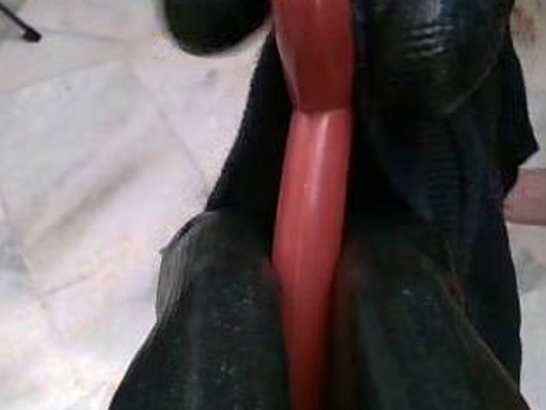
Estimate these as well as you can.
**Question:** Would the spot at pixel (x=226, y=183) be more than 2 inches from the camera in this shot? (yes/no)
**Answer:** Yes.

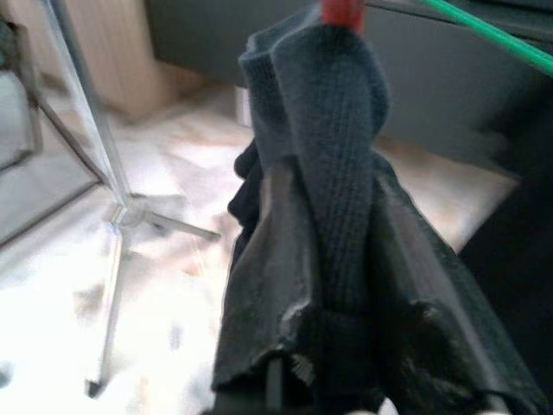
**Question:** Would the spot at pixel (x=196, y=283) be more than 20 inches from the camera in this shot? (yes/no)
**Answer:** Yes.

